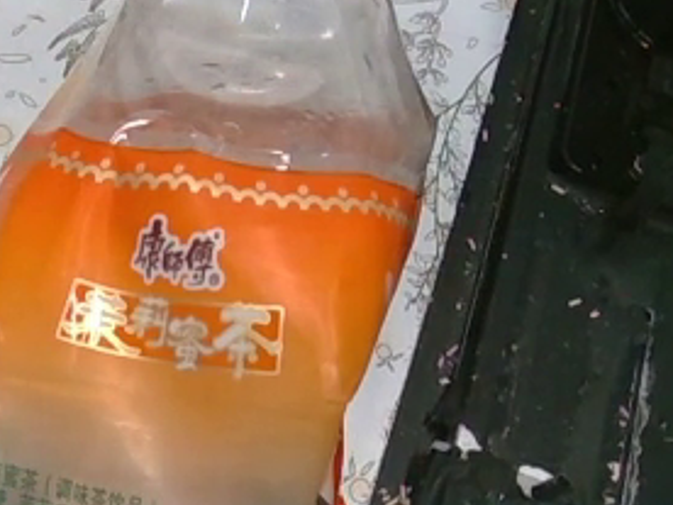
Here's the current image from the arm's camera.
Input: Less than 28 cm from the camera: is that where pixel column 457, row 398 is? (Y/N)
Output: N
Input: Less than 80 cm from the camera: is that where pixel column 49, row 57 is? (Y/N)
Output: Y
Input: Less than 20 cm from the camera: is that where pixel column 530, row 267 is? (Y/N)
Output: N
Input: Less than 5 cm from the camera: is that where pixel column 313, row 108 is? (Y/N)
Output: N
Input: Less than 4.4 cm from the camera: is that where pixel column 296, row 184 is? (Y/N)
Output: N
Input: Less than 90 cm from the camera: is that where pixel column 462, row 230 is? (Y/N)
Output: Y
